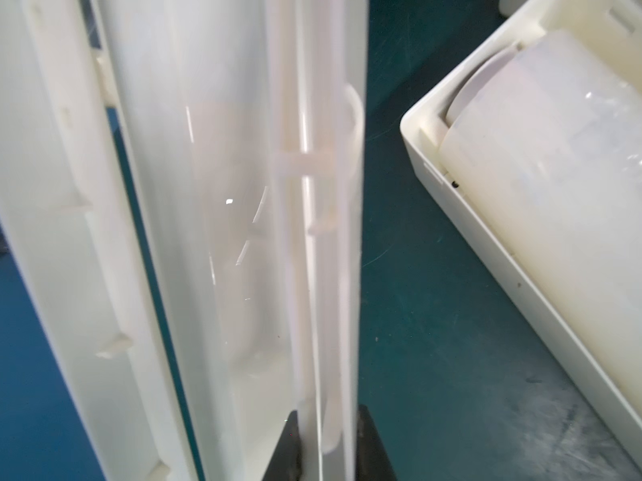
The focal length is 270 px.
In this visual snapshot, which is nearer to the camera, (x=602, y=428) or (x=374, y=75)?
(x=602, y=428)

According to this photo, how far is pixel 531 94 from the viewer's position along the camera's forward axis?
4.48 inches

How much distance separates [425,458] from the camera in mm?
176

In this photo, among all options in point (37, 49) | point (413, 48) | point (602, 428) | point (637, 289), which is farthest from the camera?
point (413, 48)

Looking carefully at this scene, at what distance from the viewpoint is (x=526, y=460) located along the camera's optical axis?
154 mm

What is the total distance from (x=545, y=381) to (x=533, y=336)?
0.082 ft

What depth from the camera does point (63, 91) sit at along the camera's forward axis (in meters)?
0.069

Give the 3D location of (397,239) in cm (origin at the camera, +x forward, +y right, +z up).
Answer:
(19.5, 5.6, 0.0)

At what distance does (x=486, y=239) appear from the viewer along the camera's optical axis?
128 millimetres

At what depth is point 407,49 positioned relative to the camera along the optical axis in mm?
205

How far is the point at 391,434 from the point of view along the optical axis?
7.31 inches

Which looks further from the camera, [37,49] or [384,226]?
[384,226]

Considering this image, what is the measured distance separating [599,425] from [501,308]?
75mm

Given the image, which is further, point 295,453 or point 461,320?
point 461,320

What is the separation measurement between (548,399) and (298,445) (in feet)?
0.552

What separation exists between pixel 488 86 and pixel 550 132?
0.032m

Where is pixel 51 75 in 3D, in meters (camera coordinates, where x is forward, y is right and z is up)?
(0.068, -0.064, 0.036)

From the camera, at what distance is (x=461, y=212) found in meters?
0.141

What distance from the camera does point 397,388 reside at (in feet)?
0.614

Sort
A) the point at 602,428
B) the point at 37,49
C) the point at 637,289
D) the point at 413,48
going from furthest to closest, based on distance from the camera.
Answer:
the point at 413,48 > the point at 602,428 > the point at 637,289 > the point at 37,49

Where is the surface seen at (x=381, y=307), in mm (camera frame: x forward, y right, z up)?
(196, 45, -47)

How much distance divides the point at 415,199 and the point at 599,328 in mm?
117
